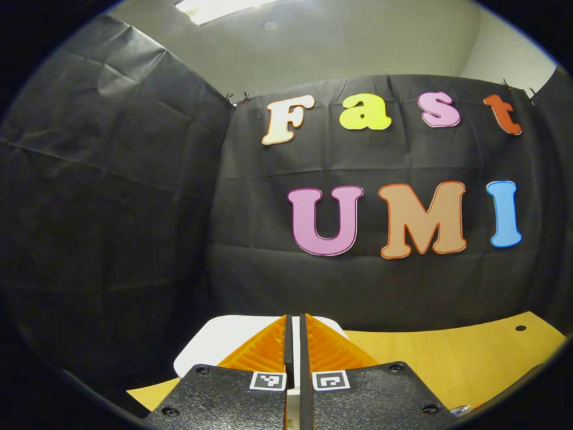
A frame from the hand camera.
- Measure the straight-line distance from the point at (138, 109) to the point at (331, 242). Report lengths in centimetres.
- 91 centimetres.
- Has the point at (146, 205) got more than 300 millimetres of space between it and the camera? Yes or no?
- Yes.
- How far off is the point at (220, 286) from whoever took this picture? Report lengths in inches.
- 38 inches.
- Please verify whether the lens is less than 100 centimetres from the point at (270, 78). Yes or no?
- No.
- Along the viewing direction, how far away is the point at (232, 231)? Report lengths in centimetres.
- 98 centimetres.
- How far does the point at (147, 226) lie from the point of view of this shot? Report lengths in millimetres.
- 623 millimetres.
